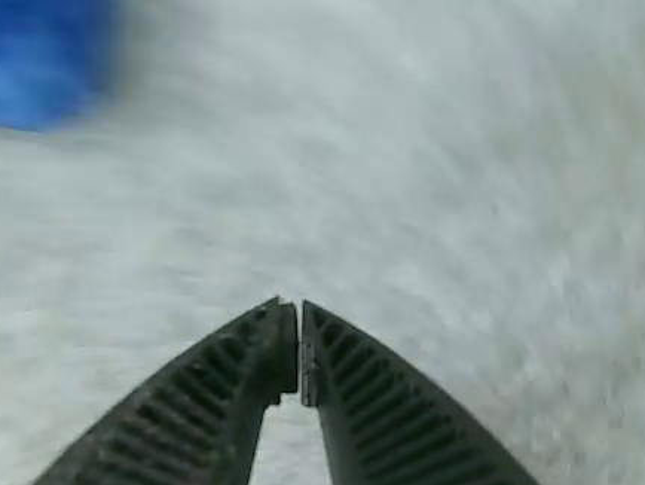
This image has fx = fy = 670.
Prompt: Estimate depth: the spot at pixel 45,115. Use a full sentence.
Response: The distance between the lens and the spot at pixel 45,115 is 18.7 cm.

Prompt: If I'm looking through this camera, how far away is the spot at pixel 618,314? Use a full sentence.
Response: The picture puts the spot at pixel 618,314 at a depth of 22.1 cm.

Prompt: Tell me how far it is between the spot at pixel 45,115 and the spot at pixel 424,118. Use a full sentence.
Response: The distance of the spot at pixel 45,115 from the spot at pixel 424,118 is about 10.7 cm.

